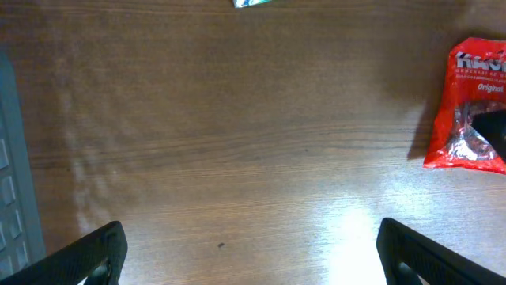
Q1. How far forward is the red pouch at (473,94), measured from the fingertips along where the gripper points?
A1. 232 millimeters

Q2. What is the lateral distance, with direction, from the gripper tips to the red pouch at (473,94)?
A2. right: 266 millimeters

